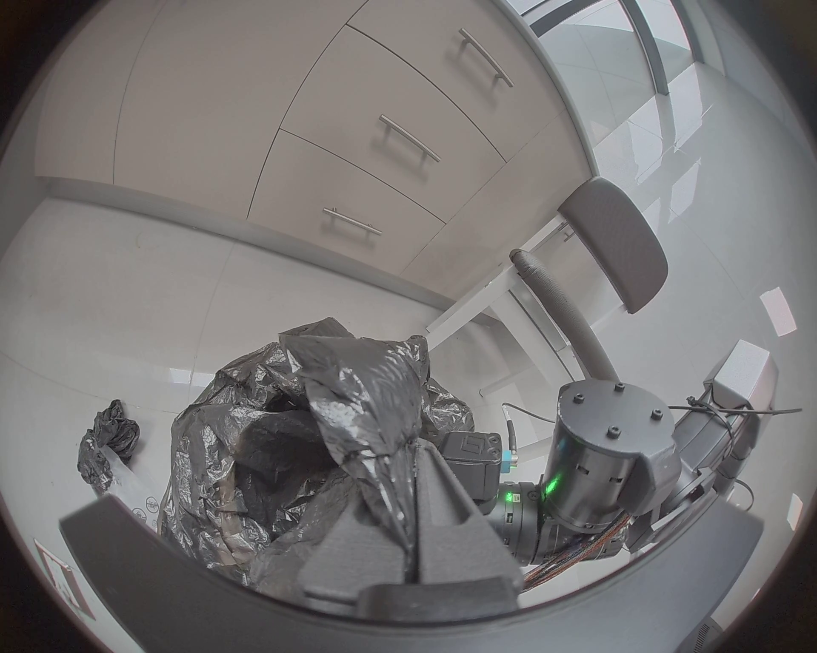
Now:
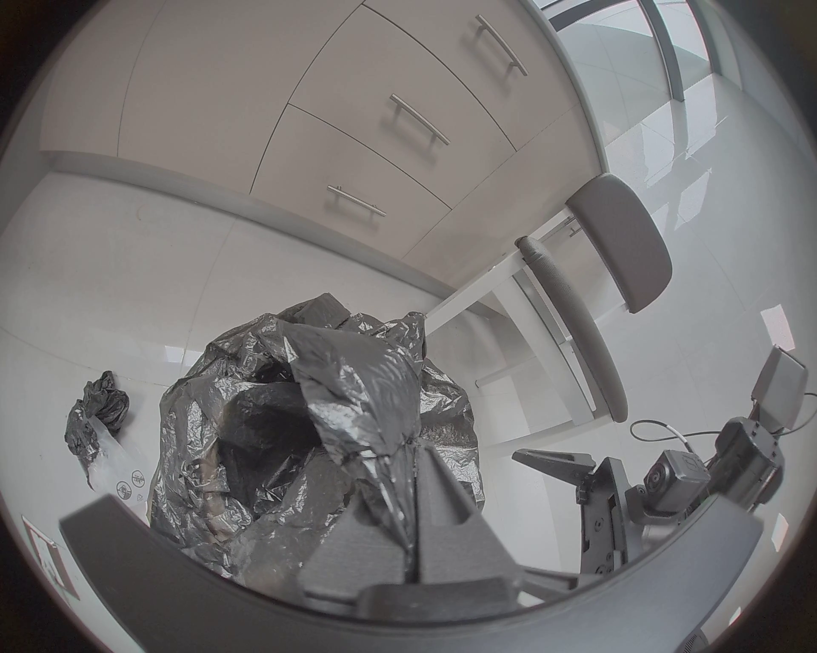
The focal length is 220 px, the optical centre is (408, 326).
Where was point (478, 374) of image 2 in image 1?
[481, 384]
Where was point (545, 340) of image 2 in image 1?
[545, 351]
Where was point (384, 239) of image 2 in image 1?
[382, 256]
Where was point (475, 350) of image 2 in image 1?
[477, 359]
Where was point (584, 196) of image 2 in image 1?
[575, 201]
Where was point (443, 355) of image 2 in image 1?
[447, 367]
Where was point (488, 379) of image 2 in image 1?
[492, 387]
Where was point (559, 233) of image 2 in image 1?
[553, 240]
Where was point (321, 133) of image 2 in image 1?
[314, 156]
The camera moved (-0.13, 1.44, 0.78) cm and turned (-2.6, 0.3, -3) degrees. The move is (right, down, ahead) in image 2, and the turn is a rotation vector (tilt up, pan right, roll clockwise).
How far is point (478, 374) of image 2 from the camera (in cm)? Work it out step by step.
Match in image 1: (481, 384)
Lens distortion: small
Without the rotation = (481, 384) rotated by (2.6, -0.3, 3) degrees = (476, 377)
Parallax in y = 377 − 374 = 3 px, too small to triangulate
Depth ≈ 86.6 cm
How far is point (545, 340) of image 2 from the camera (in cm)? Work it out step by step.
Match in image 1: (545, 351)
Lens distortion: too large to triangulate
Depth ≈ 31.3 cm
